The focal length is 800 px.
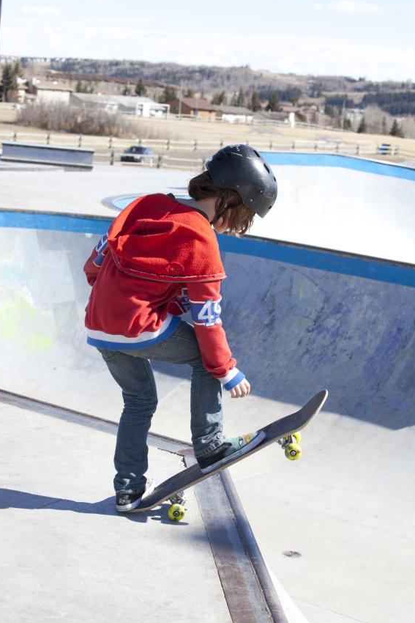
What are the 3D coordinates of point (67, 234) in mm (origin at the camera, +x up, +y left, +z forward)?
(878, 1604, 9219)

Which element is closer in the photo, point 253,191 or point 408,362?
point 253,191

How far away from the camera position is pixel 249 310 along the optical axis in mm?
8493

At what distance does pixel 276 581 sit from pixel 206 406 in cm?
73

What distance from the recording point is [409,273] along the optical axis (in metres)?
7.88

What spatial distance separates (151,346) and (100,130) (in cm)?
7457

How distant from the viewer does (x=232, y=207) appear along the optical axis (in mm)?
3140

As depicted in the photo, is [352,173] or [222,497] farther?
[352,173]

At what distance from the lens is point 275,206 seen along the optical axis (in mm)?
17058

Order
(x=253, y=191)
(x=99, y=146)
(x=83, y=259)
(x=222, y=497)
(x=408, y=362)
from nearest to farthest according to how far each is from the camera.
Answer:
(x=253, y=191) → (x=222, y=497) → (x=408, y=362) → (x=83, y=259) → (x=99, y=146)

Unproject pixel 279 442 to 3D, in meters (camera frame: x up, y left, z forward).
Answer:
(-0.54, -0.30, 3.32)

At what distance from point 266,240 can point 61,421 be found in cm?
516

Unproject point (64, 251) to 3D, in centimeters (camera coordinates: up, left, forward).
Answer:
(68, 162, 912)

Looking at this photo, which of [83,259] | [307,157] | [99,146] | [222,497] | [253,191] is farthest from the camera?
[99,146]

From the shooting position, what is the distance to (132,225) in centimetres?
309

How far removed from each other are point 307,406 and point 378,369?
4.39 m

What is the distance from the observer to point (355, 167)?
20.3 meters

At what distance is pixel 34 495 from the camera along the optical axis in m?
3.40

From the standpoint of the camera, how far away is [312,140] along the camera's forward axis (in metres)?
80.0

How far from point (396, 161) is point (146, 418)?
55304 mm

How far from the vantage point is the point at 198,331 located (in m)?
3.05

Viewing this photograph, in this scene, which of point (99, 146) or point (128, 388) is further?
point (99, 146)

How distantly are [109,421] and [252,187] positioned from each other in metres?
1.93
